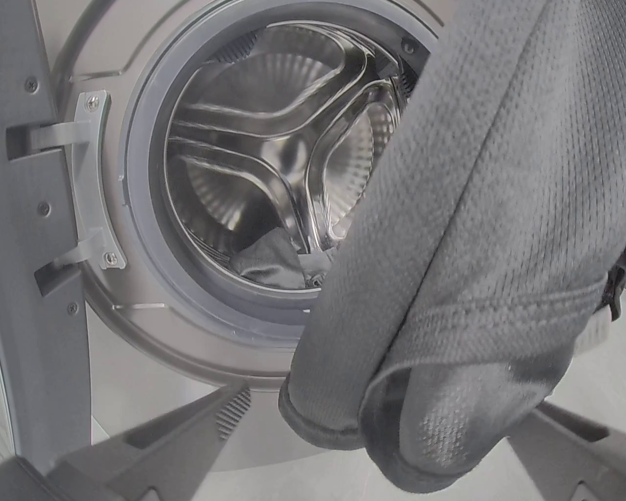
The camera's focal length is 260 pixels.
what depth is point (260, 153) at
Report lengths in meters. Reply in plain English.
Point (260, 153) lies at roughly 0.436 m from the camera.
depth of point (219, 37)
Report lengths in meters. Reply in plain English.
The camera is separated from point (219, 37) by 0.140 m.
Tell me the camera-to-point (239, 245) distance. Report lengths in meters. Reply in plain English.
The distance from the camera to point (239, 245) is 0.525 m.
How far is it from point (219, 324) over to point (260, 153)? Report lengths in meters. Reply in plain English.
A straight line from point (219, 324) to point (260, 153) would be 0.314 m long.
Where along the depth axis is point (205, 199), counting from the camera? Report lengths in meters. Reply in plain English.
The distance from the camera to point (205, 199) is 0.471 m.
